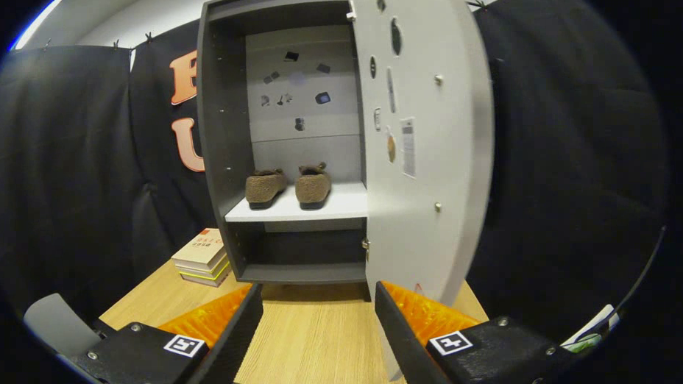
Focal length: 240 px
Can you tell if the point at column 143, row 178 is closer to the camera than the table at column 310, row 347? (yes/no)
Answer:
no
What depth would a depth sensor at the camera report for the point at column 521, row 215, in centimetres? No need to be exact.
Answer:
79
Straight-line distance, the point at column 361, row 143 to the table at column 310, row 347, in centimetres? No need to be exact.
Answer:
64
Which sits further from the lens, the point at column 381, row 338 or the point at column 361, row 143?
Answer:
point at column 361, row 143
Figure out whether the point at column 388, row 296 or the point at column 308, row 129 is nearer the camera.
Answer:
point at column 388, row 296
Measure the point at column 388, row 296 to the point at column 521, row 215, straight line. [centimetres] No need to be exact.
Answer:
98
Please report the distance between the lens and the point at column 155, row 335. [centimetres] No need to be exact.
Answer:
6
